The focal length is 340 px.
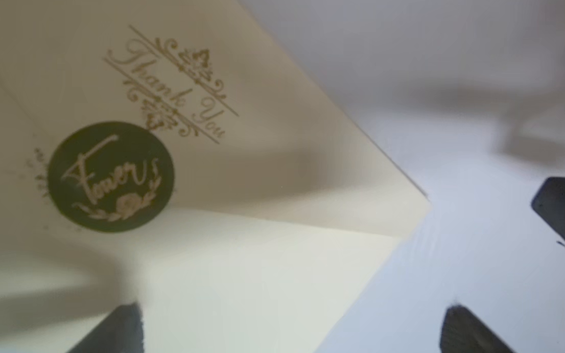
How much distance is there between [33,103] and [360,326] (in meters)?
0.149

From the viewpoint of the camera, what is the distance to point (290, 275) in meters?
0.136

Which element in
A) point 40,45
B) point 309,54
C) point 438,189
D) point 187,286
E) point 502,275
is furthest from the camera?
point 502,275

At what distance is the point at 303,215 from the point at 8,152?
0.286 ft

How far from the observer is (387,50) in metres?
0.109

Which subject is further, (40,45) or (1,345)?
(1,345)

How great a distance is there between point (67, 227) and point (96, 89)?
37mm

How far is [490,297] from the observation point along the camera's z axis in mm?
202

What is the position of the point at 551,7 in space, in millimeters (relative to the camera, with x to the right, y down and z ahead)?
(110, -65, 129)

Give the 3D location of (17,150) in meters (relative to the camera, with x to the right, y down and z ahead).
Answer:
(-0.065, -0.007, 0.086)

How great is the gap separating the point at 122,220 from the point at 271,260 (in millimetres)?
53

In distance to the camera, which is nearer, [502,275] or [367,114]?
[367,114]

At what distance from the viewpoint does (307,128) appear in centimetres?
11.2

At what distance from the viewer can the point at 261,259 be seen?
0.419ft

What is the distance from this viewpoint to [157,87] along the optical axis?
90mm

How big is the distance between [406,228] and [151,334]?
0.105 metres

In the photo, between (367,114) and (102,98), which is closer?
(102,98)

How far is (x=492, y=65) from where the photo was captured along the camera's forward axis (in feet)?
0.427

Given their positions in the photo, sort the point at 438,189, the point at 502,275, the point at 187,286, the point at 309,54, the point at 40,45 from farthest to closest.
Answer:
the point at 502,275
the point at 438,189
the point at 187,286
the point at 309,54
the point at 40,45

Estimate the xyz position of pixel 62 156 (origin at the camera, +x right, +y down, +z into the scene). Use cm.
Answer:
(-5.5, -0.5, 8.8)

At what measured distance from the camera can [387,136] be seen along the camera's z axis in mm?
126

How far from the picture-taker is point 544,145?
0.165 meters

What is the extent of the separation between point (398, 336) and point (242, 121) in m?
0.138
